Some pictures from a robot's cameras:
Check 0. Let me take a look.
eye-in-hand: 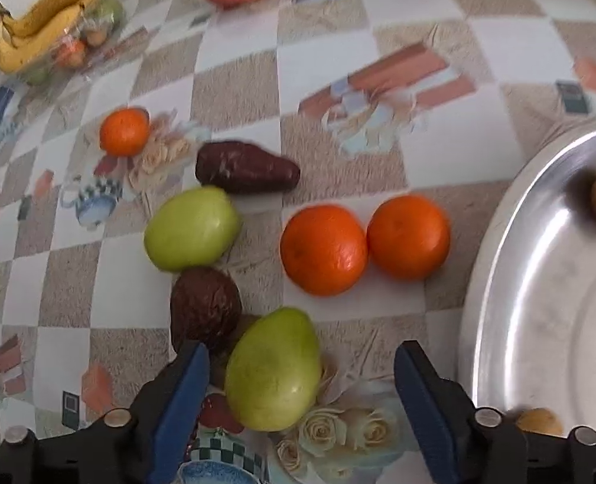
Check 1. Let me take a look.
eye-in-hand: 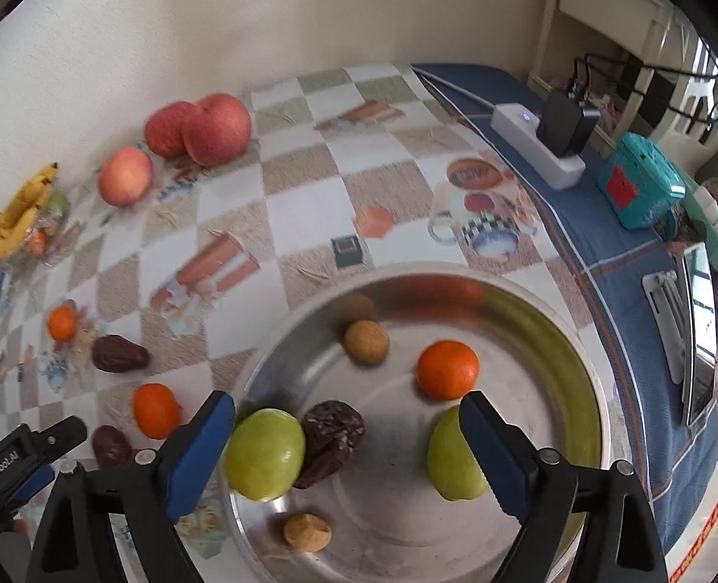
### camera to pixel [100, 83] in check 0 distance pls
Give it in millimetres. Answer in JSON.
{"value_mm": 299}

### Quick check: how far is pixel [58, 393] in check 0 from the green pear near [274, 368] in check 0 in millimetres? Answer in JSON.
{"value_mm": 177}

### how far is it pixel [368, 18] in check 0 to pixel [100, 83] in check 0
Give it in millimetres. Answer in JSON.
{"value_mm": 260}

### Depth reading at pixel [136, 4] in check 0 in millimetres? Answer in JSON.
{"value_mm": 365}

